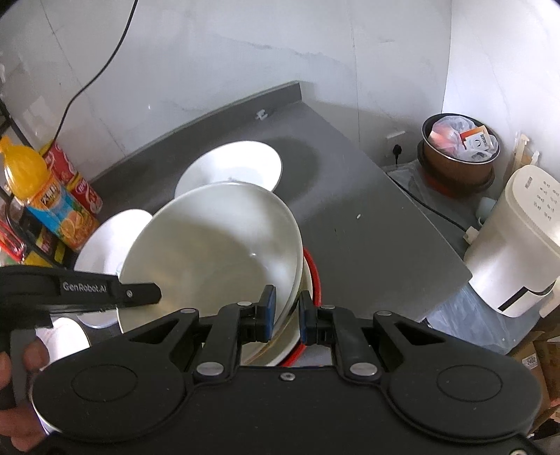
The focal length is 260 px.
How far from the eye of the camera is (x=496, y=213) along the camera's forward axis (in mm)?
366

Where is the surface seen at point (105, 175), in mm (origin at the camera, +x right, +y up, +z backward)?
(-417, 127, -477)

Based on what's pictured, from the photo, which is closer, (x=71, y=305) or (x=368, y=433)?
(x=368, y=433)

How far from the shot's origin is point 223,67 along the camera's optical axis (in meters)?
0.441

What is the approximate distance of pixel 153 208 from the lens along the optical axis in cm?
43.5

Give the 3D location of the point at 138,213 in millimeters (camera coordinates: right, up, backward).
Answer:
(-247, 29, -378)

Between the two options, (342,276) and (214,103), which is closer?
(342,276)

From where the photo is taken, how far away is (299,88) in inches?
20.85

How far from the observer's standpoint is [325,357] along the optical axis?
9.66 inches

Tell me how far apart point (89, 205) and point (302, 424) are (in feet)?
1.984

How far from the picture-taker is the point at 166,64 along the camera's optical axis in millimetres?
387

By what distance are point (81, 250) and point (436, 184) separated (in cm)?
85.7

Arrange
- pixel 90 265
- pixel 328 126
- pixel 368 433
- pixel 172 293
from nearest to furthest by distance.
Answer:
pixel 368 433 → pixel 172 293 → pixel 90 265 → pixel 328 126

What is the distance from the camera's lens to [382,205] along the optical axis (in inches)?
13.52

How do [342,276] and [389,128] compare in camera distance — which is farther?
[389,128]

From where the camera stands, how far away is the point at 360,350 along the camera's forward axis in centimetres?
6.4

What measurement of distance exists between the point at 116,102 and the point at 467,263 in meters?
0.817

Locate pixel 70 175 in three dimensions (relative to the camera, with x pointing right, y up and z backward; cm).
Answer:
(-45.6, 11.8, -39.3)

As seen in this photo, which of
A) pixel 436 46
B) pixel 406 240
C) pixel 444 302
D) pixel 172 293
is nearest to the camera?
pixel 172 293

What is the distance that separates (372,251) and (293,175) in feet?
0.590

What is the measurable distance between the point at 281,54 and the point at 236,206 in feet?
1.488

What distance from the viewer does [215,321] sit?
8.2cm

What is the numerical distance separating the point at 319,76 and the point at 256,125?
20.2 centimetres
